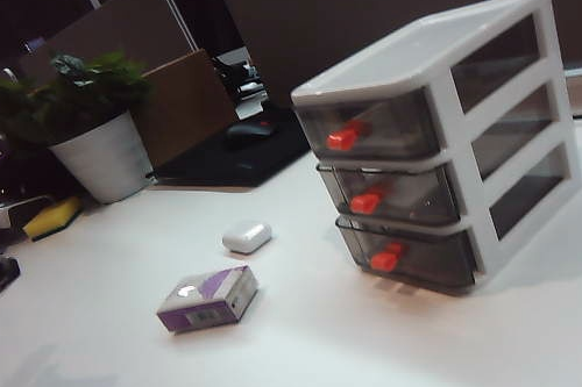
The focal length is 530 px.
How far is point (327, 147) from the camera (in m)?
0.399
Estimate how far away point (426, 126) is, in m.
0.325
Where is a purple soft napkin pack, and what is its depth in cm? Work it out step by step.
Pixel: (208, 300)
Opposite edges: (156, 312), (257, 290)
Span in the image = sqrt((257 - 156)^2 + (312 - 290)^2) = 103 px
Actual span ≈ 9.1 cm
Distance = focal length * actual span / span in the image = 530 * 9.1 / 103 = 46.8 cm
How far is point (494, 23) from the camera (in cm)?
35.0
